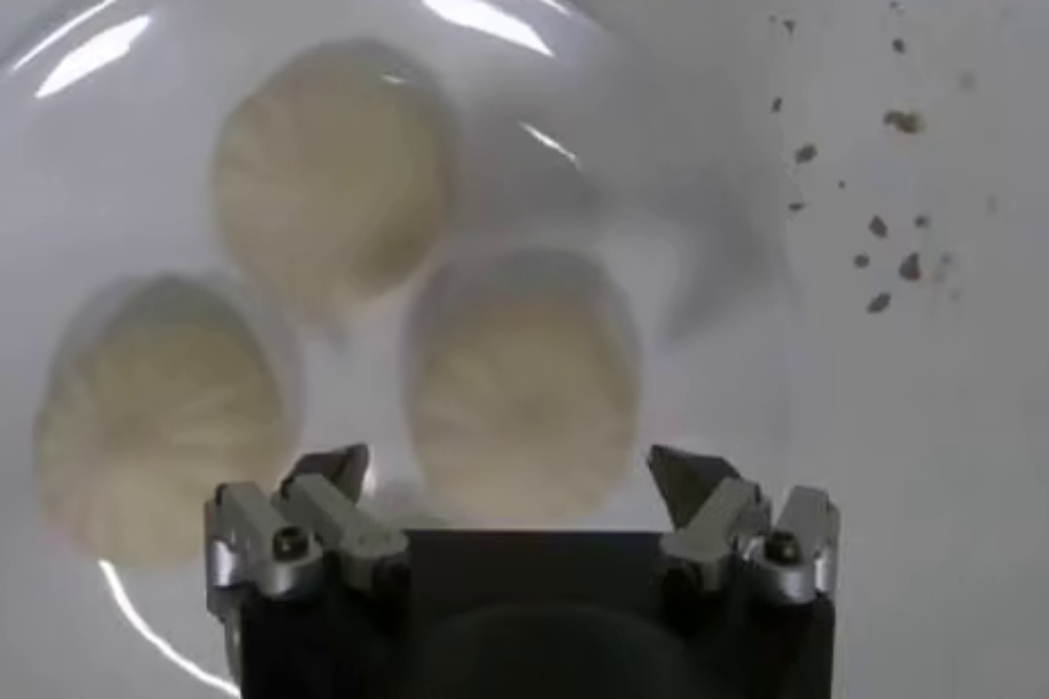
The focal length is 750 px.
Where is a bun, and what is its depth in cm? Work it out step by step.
Position in the image: (518, 377)
Opposite edges: (409, 409), (636, 409)
Size in the image = 636 - 409 = 227 px
Actual size ~ 8.2 cm
Depth = focal length * actual size / size in the image = 750 * 8.2 / 227 = 27.1 cm
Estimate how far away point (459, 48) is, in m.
0.26
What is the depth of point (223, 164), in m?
0.26
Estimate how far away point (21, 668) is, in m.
0.25
